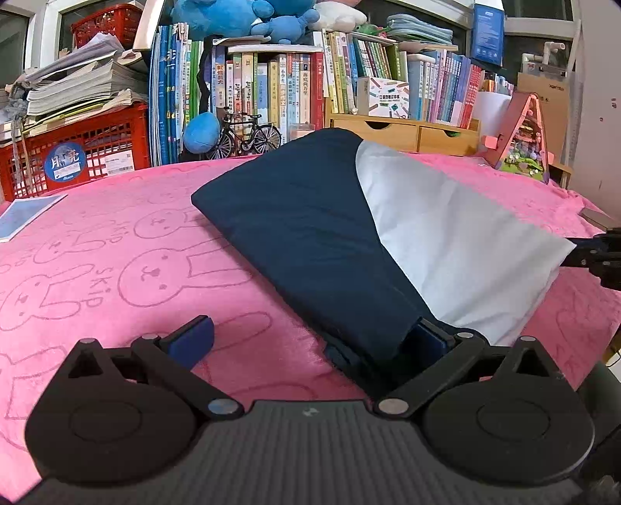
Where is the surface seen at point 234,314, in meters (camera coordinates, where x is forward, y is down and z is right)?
(0.161, 0.036, -0.044)

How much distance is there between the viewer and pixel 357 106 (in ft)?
1.996

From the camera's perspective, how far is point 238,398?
113 mm

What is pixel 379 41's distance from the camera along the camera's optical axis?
0.559 metres

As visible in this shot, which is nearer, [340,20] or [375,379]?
[375,379]

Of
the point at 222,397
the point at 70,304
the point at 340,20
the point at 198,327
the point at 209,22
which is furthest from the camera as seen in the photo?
the point at 340,20

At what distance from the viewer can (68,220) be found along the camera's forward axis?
0.897 ft

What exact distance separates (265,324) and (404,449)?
0.119m

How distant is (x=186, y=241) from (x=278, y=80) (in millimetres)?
448

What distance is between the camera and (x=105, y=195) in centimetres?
34.2

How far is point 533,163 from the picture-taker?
1.809 ft

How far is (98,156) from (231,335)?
47.4 cm

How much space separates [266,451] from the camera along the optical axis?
0.152 ft

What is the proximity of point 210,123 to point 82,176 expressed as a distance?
26.7 cm

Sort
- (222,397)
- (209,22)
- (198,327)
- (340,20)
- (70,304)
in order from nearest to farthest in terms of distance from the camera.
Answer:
(222,397) → (198,327) → (70,304) → (209,22) → (340,20)

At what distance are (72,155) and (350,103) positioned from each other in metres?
0.607

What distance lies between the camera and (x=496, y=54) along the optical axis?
1.862ft

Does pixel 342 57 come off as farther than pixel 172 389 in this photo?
Yes

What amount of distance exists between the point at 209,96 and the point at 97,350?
51.9 cm

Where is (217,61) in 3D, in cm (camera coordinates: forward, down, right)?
(44.7, -36.2, -17.7)

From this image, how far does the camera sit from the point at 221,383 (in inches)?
4.69

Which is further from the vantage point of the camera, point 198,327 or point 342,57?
point 342,57

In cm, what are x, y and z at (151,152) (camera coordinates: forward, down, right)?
(45.0, -17.8, -28.7)
